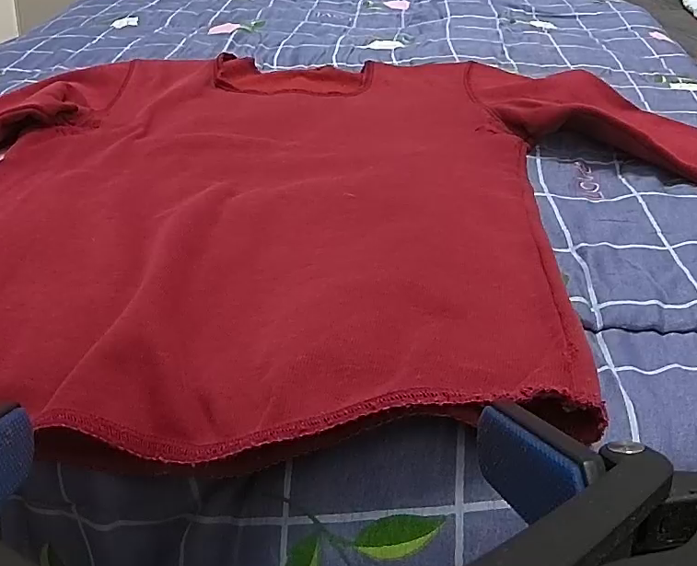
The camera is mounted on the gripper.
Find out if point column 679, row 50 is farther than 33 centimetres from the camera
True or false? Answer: True
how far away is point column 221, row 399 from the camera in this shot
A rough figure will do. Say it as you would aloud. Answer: Twenty-eight centimetres
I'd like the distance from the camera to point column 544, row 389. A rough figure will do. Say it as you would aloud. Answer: Twenty-four centimetres
